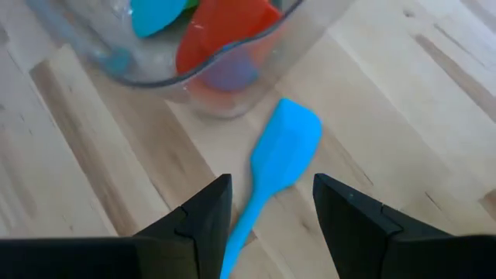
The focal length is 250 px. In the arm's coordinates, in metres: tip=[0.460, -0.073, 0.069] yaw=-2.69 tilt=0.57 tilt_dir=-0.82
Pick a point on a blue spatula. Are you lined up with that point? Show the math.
Blue spatula: at (284, 149)
Spot straight below the gripper: (285, 183)
Offset right in the image ≈ 0.000 m
Offset up in the image ≈ 0.023 m
Image right, in the arm's axes = (cos(yaw), sin(yaw)) = (cos(-2.69), sin(-2.69)) = (-0.900, -0.436)
Image up, in the arm's axes = (-sin(yaw), cos(yaw)) = (0.436, -0.900)
Move = offset right * image right + offset up * image up = 0.000 * (-0.900, -0.436) + 0.023 * (0.436, -0.900) = (0.010, -0.021) m
New position = tip + move = (0.460, -0.073) + (0.010, -0.021) = (0.470, -0.094) m
Length of the move = sqrt(0.010^2 + (-0.021)^2) = 0.023 m
Lined up (within 0.02 m)? 0.023 >= 0.02, so no
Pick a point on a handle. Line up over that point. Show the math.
Handle: at (246, 220)
Spot straight below the gripper: (285, 183)
Offset right in the image ≈ -0.027 m
Offset up in the image ≈ -0.026 m
Image right, in the arm's axes = (cos(yaw), sin(yaw)) = (cos(-2.69), sin(-2.69)) = (-0.900, -0.436)
Image up, in the arm's axes = (-sin(yaw), cos(yaw)) = (0.436, -0.900)
Move = offset right * image right + offset up * image up = -0.027 * (-0.900, -0.436) + (-0.026) * (0.436, -0.900) = (0.013, 0.035) m
New position = tip + move = (0.460, -0.073) + (0.013, 0.035) = (0.473, -0.038) m
Length of the move = sqrt(0.013^2 + 0.035^2) = 0.037 m
Lined up before moving (within 0.02 m)? 0.037 >= 0.02, so no
